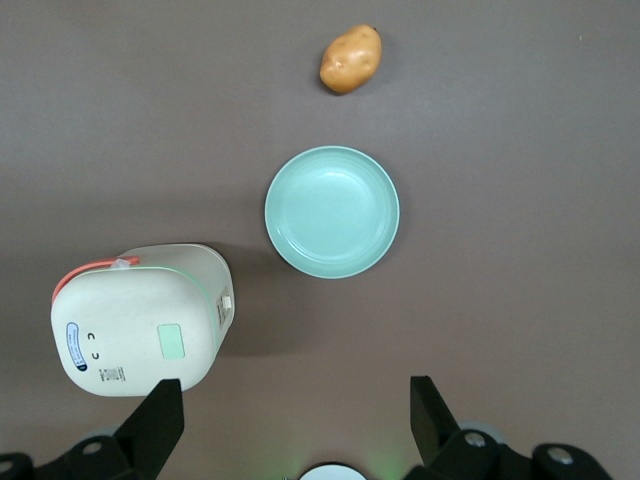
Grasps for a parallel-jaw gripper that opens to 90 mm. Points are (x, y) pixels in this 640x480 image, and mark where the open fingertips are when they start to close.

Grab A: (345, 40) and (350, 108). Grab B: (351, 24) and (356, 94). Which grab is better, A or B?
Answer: B

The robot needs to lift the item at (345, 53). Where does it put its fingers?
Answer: [[334, 33], [367, 90]]

